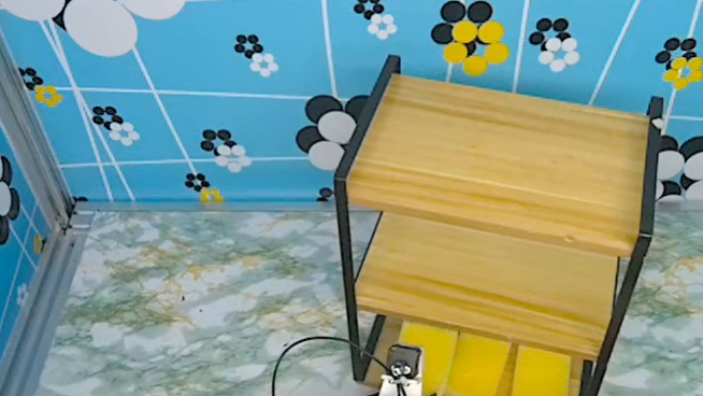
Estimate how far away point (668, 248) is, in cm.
117.7
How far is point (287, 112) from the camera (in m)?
1.152
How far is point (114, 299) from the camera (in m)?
1.122
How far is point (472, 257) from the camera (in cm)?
93.9
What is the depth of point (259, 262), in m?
1.165
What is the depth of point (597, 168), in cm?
78.8
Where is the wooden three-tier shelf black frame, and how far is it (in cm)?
(465, 211), 75.2 cm
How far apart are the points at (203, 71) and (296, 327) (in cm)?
37.6
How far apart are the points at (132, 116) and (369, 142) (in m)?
0.493
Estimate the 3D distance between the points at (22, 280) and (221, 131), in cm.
36.8
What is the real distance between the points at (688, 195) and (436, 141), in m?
0.611
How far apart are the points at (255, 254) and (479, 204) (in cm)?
51.0
